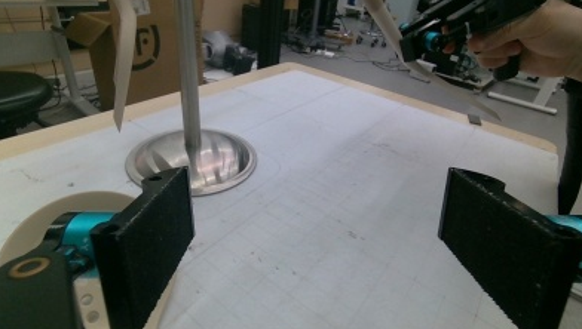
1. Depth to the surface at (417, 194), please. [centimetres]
37 centimetres
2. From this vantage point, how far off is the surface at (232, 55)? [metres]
2.50 metres
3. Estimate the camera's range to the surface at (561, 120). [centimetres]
253 centimetres
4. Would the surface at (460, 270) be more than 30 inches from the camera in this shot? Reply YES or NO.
NO
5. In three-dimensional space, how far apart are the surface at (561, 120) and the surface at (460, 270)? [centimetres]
302 centimetres
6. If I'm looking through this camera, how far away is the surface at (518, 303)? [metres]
0.06 metres
